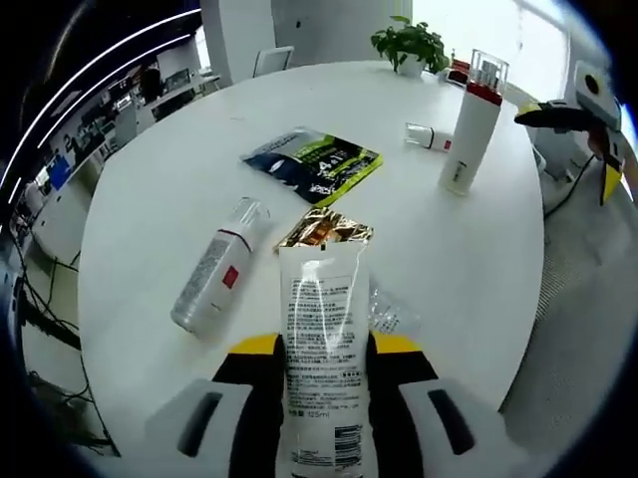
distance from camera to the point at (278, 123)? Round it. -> About 13 inches
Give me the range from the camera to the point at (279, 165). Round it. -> About 10 inches
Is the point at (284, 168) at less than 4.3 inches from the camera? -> No
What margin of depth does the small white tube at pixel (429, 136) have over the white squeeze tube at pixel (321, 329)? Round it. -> About 6 inches
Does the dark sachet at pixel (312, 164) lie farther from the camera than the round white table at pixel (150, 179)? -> No
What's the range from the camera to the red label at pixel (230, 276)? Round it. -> About 6 inches
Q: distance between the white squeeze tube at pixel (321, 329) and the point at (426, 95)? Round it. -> About 28 inches
